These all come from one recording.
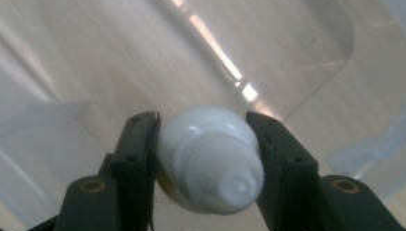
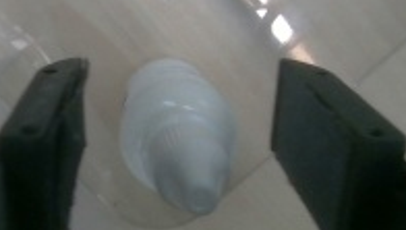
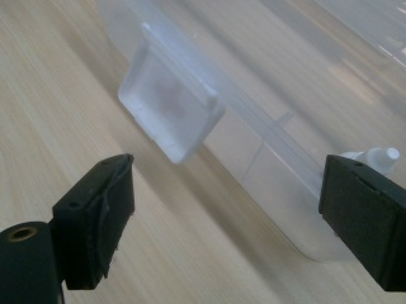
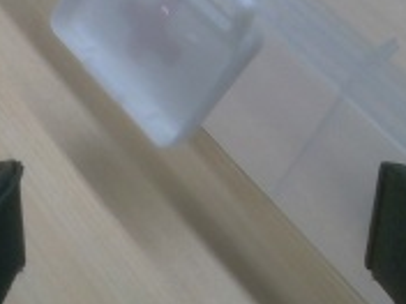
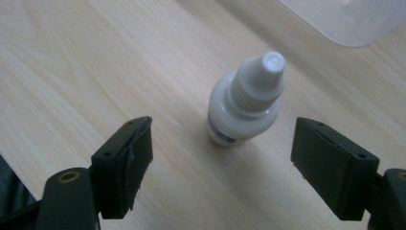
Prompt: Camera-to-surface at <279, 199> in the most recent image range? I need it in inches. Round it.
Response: Approximately 5 inches

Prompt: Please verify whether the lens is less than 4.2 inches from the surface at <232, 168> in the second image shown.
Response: No

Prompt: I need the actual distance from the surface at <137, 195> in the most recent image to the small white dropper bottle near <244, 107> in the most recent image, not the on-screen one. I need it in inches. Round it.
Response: Approximately 4 inches

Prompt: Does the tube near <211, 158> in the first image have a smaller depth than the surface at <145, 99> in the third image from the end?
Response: Yes

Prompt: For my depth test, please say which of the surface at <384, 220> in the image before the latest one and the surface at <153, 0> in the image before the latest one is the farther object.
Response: The surface at <153, 0> in the image before the latest one

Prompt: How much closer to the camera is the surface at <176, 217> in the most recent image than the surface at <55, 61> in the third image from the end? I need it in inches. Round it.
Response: 5 inches

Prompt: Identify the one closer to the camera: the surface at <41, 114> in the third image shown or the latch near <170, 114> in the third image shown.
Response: The latch near <170, 114> in the third image shown

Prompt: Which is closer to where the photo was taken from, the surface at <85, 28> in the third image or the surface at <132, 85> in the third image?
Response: The surface at <132, 85> in the third image

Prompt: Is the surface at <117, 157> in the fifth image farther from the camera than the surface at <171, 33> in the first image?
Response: No

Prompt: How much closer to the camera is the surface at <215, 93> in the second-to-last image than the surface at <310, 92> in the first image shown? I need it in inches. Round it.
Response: 2 inches

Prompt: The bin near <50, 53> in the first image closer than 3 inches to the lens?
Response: No

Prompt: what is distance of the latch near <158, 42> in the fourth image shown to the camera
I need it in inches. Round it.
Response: Approximately 7 inches

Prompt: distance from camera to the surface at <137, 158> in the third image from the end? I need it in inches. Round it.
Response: Approximately 9 inches

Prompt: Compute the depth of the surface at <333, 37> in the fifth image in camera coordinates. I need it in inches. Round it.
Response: Approximately 6 inches

